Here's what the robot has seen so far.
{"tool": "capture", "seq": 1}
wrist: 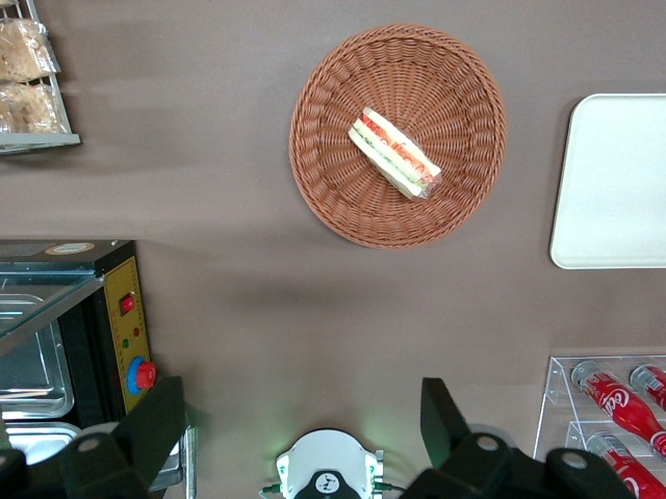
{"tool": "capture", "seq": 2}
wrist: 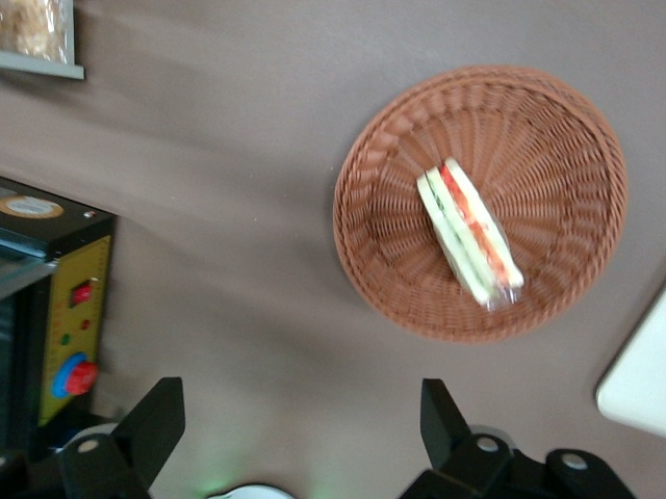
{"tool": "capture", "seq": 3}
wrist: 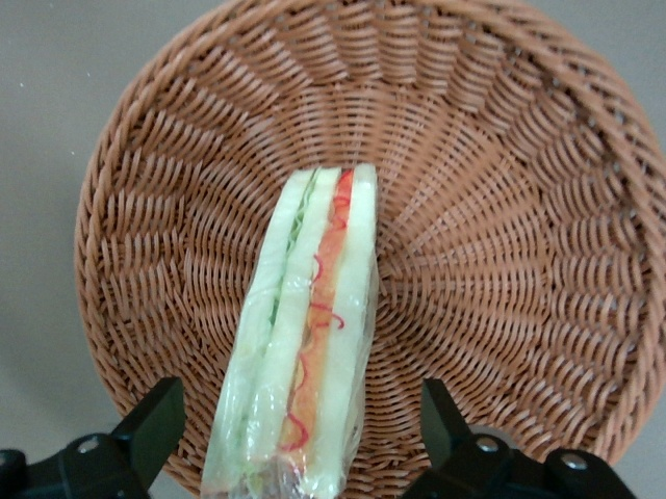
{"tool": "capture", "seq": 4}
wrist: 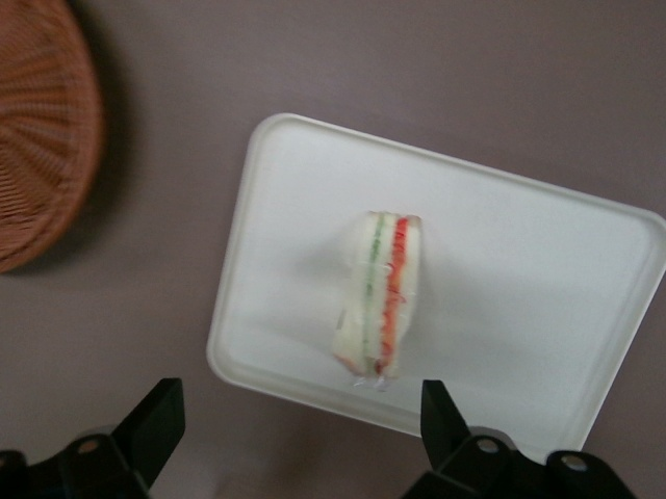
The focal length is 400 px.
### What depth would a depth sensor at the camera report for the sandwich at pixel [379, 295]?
Approximately 0.316 m.

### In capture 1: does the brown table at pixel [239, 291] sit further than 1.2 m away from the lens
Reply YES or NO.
NO

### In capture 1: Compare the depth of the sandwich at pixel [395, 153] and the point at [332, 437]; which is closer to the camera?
The sandwich at pixel [395, 153] is nearer the lens.

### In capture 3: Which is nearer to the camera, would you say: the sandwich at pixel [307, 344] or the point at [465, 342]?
The sandwich at pixel [307, 344] sits closer.

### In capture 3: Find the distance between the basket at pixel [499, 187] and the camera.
Approximately 0.214 m.

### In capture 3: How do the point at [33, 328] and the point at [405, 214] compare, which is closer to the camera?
Pretty sure it's the point at [405, 214].

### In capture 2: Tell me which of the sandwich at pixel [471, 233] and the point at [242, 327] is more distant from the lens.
The point at [242, 327] lies farther out.

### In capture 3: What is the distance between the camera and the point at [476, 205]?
Maybe 0.217 m.

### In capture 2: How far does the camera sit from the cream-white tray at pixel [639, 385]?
Depth: 0.522 m.

